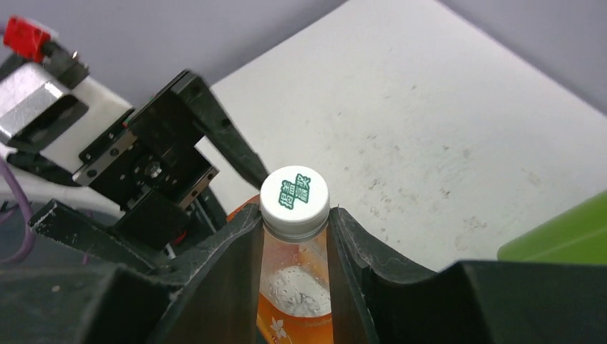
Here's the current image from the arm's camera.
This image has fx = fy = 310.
The span of the white cap at (293, 193) from edge to edge is 0.026 m.
Seen from the camera, the white cap at (293, 193) lies at a depth of 0.124 m.
